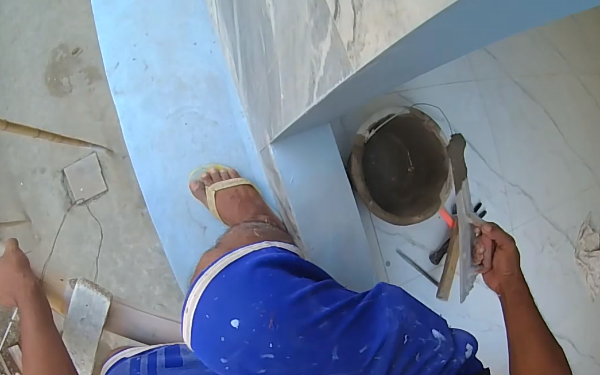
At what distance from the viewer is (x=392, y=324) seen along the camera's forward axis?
0.342 m

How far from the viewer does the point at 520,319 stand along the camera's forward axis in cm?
44.1

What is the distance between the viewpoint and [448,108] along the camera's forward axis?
37.33 inches

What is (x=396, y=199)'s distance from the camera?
0.857 meters

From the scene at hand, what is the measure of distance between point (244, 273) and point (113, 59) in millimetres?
682

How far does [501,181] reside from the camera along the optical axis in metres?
1.002

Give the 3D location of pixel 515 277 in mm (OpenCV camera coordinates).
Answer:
(357, 133, 493)

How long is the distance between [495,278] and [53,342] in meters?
0.682

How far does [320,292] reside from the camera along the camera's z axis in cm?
32.7

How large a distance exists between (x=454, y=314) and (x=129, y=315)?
0.918 m

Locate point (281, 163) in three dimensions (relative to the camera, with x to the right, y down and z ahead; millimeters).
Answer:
(-33, -45, 645)

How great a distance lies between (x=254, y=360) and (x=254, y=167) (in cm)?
54.7

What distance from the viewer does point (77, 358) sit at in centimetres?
40.9

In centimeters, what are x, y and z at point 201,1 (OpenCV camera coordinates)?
(-23.3, -46.3, 75.5)

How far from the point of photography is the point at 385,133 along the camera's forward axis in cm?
83.1

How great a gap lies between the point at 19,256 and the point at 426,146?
836 mm

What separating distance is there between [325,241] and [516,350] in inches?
15.48

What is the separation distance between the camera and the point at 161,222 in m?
0.733
